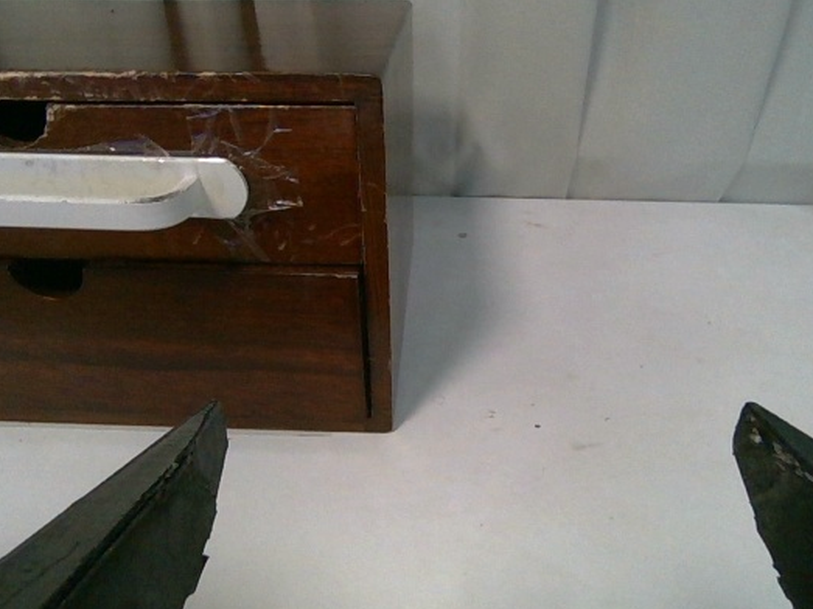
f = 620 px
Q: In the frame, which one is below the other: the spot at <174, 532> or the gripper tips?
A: the spot at <174, 532>
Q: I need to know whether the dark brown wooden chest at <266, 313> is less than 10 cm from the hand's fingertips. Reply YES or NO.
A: NO
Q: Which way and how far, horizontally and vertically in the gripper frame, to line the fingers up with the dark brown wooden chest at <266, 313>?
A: left by 8.7 cm / down by 10.7 cm
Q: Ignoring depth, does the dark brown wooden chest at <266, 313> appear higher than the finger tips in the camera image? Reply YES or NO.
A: YES
